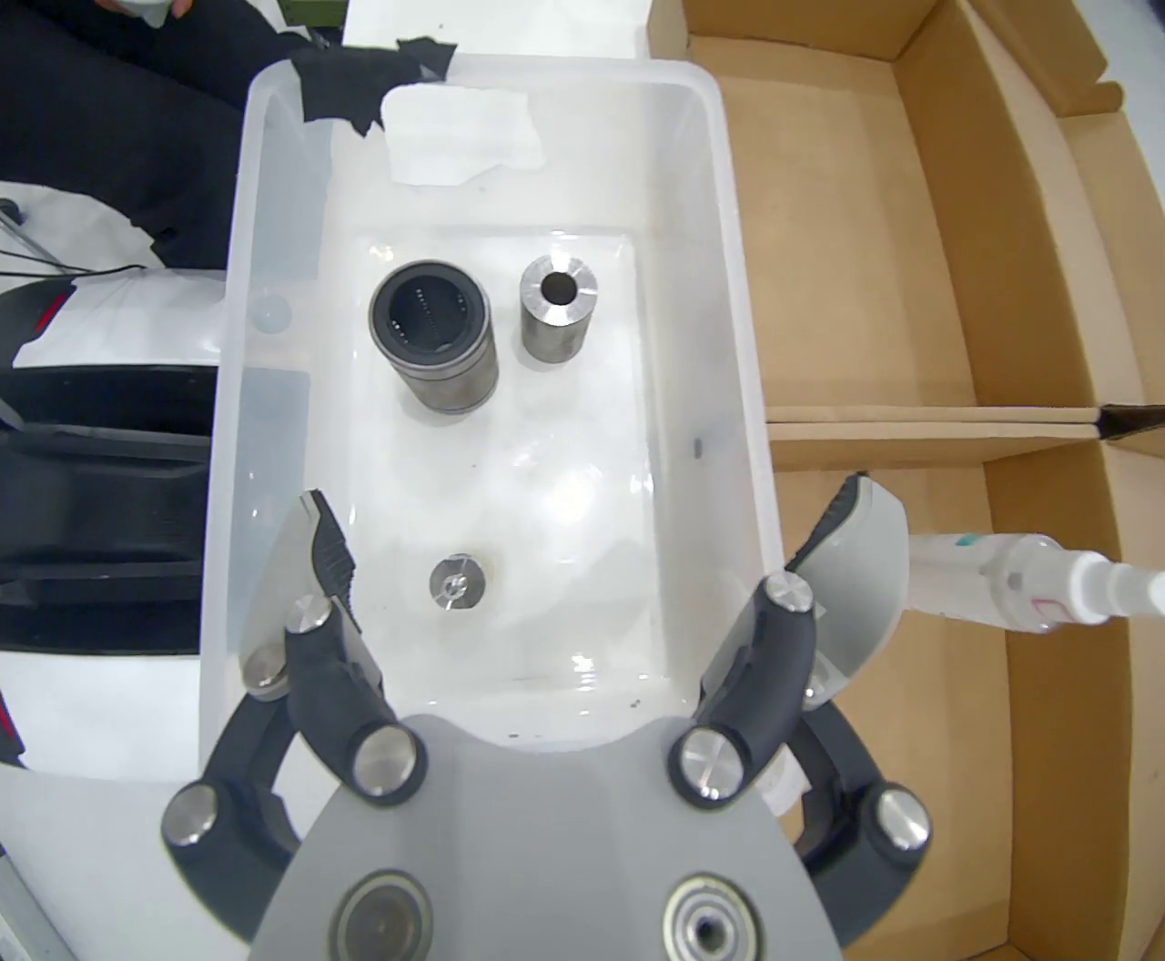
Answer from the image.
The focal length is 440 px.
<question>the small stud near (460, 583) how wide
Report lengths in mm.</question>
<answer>Maybe 25 mm.</answer>
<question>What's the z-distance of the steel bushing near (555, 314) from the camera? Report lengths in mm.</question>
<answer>Somewhere near 207 mm.</answer>
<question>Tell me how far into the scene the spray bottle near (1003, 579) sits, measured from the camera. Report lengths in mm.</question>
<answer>Roughly 156 mm.</answer>
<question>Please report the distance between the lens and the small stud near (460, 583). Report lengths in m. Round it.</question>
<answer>Around 0.20 m.</answer>
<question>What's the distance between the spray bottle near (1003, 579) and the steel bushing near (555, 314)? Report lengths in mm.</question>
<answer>Best guess: 218 mm.</answer>
